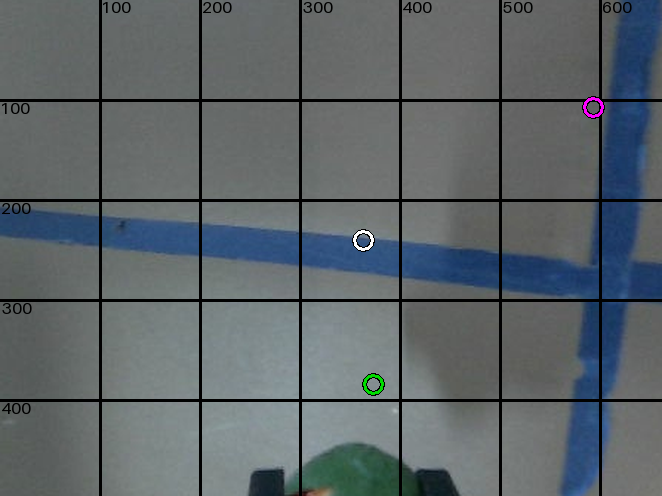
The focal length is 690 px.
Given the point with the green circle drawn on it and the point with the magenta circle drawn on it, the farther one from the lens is the point with the green circle drawn on it.
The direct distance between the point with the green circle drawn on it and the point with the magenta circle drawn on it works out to 9.2 cm.
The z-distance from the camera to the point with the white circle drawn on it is 18.8 cm.
